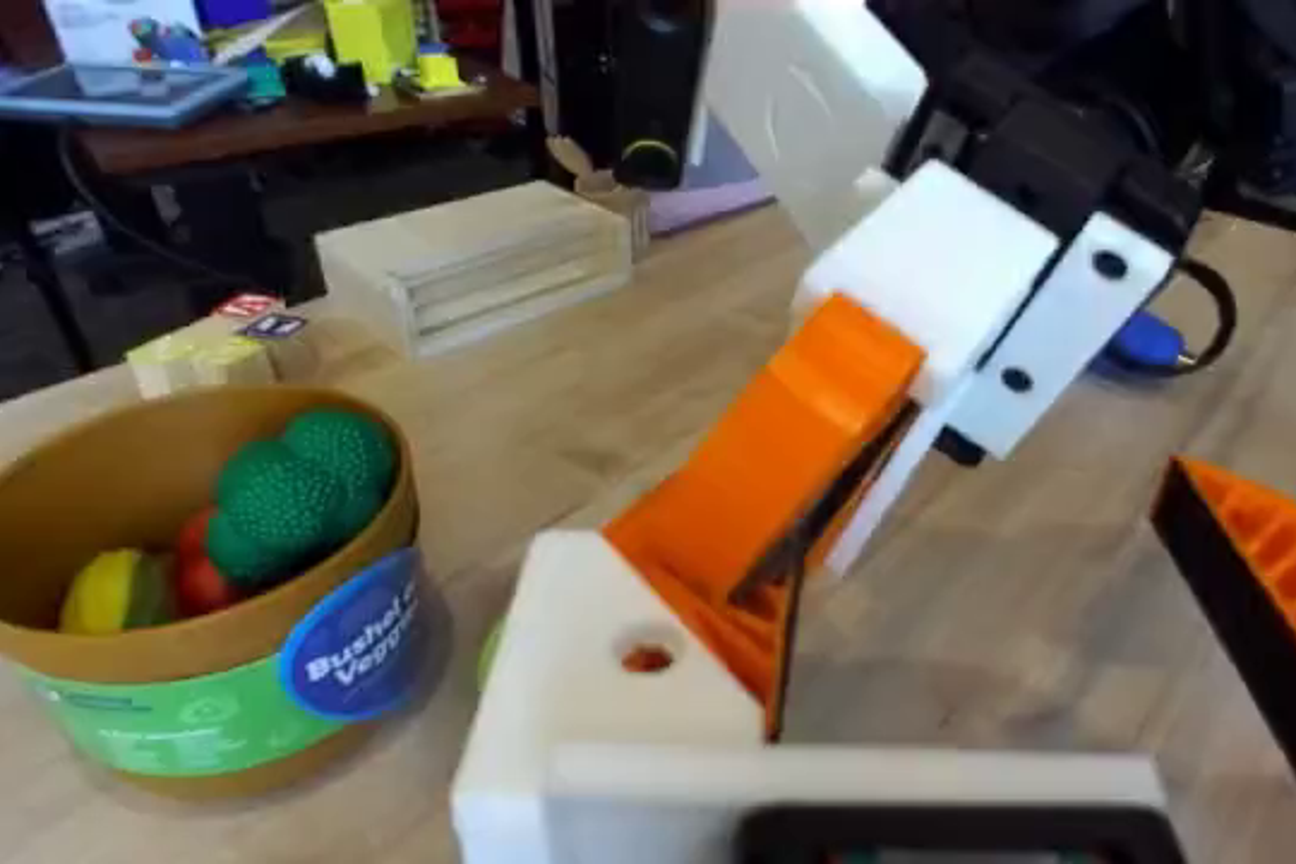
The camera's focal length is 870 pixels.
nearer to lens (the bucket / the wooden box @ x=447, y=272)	bucket
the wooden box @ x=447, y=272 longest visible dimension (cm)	20.9
